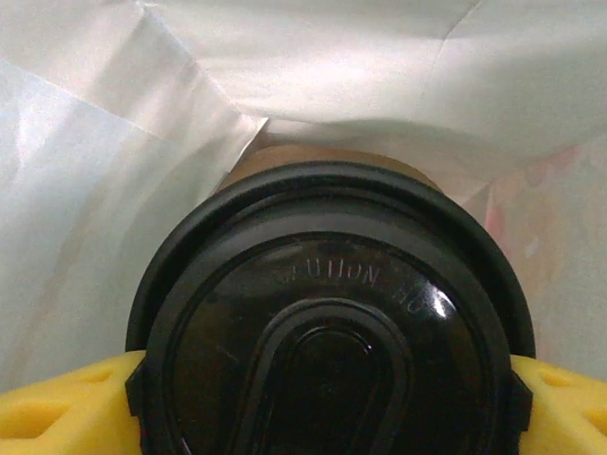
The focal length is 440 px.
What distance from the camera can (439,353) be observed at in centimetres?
8.3

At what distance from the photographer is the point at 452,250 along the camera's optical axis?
0.297ft

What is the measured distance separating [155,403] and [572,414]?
7.2 centimetres

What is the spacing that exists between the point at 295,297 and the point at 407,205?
0.032 m

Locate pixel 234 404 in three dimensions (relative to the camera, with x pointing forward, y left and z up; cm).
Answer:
(8.5, 1.3, -3.4)

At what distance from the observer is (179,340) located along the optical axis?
0.085 m

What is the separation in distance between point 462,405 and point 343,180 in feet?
0.164

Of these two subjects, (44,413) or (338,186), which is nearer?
(44,413)

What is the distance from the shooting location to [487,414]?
82 mm

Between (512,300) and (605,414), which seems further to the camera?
(512,300)

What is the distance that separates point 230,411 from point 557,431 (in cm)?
5.6

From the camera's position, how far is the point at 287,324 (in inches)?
3.29

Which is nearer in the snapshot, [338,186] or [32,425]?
[32,425]

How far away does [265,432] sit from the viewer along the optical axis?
0.084 metres

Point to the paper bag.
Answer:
[297,40]

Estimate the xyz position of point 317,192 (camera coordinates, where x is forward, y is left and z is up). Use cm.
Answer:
(9.4, -0.3, 0.7)

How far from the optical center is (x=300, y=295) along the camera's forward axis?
0.276 feet

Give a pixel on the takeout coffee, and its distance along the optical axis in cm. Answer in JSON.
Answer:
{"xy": [330, 289], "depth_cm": 8.4}

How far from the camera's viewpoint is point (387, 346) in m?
0.082
